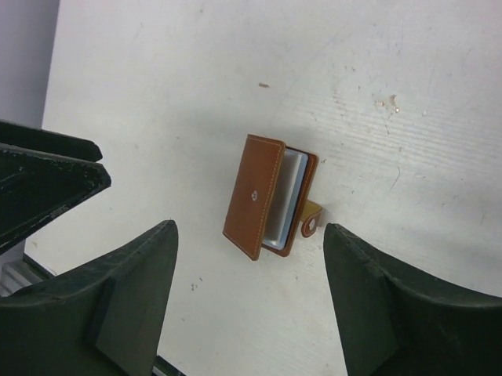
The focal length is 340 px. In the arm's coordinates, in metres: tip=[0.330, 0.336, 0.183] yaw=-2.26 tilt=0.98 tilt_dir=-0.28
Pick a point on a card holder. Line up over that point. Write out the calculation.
Card holder: pixel (257, 178)
Spot straight below the gripper: (353, 206)
Error right in the picture ≈ -0.073 m
Error up in the picture ≈ 0.026 m
Picture right, in the arm's axes = (cos(yaw), sin(yaw)) = (cos(-2.26), sin(-2.26)) = (-0.636, -0.772)
Picture up, in the arm's axes = (-sin(yaw), cos(yaw)) = (0.772, -0.636)
Move = error right * picture right + error up * picture up = -0.073 * (-0.636, -0.772) + 0.026 * (0.772, -0.636) = (0.067, 0.040) m
Goal = tip + move = (0.330, 0.336) + (0.067, 0.040) = (0.397, 0.376) m
Distance to move = sqrt(0.067^2 + 0.040^2) = 0.078 m
Already lined up (within 0.02 m)? 0.078 >= 0.02, so no
